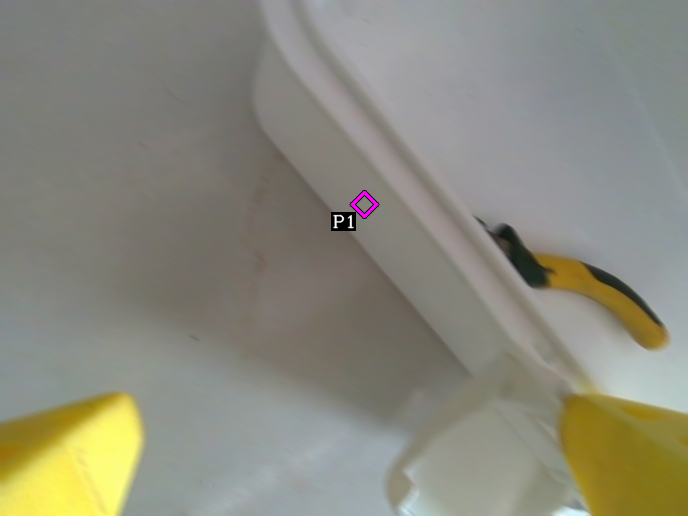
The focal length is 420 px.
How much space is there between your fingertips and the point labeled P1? 63 millimetres
